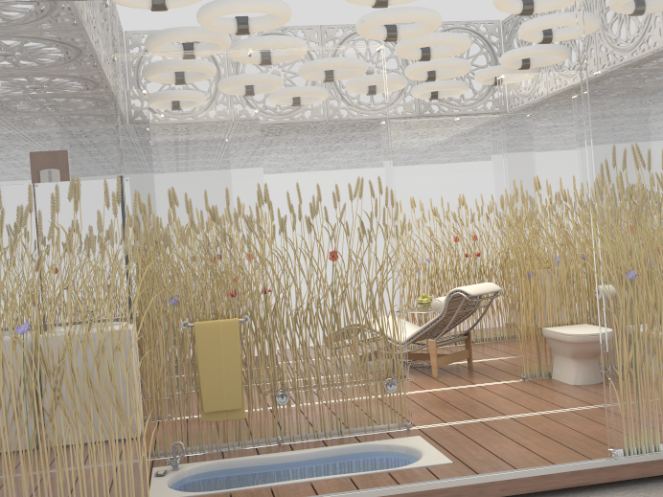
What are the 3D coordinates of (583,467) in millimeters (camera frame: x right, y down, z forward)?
(1376, 1195, 4634)

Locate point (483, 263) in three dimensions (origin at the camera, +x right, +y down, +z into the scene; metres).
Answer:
(1.75, 0.18, 9.76)

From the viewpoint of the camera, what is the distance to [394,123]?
31.4 ft

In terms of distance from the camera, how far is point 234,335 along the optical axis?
545cm

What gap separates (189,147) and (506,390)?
10.6 ft

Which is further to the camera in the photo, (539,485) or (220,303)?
(220,303)

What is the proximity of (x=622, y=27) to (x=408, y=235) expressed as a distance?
5109 mm

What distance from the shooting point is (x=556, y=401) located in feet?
20.6

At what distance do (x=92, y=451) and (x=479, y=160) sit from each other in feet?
21.6

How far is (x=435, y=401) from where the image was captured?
6.62 m

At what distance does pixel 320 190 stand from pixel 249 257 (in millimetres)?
645

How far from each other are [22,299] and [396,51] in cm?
483

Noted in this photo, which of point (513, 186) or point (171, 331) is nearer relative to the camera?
point (171, 331)

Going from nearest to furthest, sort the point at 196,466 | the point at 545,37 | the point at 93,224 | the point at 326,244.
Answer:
1. the point at 93,224
2. the point at 196,466
3. the point at 326,244
4. the point at 545,37

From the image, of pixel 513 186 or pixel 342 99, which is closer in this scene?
pixel 342 99

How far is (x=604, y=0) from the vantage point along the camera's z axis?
15.2 feet

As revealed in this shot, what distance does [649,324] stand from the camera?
4681 mm

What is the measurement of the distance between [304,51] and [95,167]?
6.45ft

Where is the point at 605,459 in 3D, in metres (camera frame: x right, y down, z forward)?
(1.51, 1.17, 4.70)

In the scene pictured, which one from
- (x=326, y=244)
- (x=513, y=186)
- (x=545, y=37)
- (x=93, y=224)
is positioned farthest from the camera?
(x=545, y=37)

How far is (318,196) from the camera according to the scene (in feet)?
18.5

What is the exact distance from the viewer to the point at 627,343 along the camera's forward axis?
4.66 m

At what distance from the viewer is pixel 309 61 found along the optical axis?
5621 millimetres
